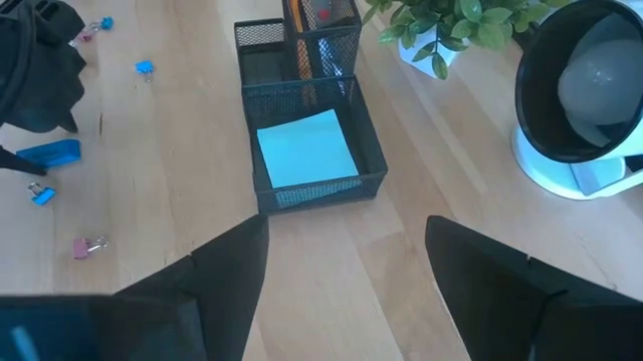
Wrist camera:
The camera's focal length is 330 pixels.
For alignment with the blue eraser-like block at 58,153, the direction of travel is left.
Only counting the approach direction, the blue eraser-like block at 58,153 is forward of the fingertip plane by 7 inches.
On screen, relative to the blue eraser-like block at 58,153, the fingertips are lower.
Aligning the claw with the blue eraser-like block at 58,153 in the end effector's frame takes 10 inches to the left and 1 inch down.
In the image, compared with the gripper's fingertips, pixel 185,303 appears lower.
